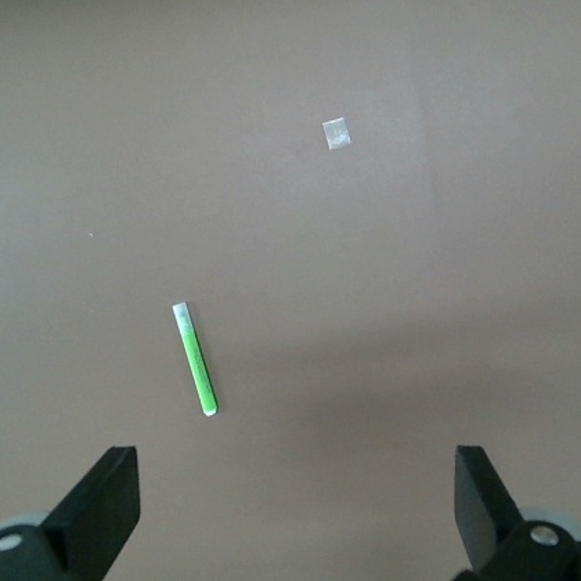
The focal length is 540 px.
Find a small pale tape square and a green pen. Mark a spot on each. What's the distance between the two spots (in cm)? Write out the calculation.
Small pale tape square: pixel (338, 133), depth: about 57.7 cm
Green pen: pixel (197, 357), depth: about 60.9 cm
Difference in the image plane: about 29.4 cm
Depth difference = 60.9 - 57.7 = 3.2 cm
Straight-line distance = sqrt(difference in the image plane^2 + depth difference^2) = sqrt(29.4^2 + 3.2^2) = 29.6 cm
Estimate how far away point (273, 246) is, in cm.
59.3
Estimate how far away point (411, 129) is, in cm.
56.8
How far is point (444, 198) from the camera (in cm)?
57.0
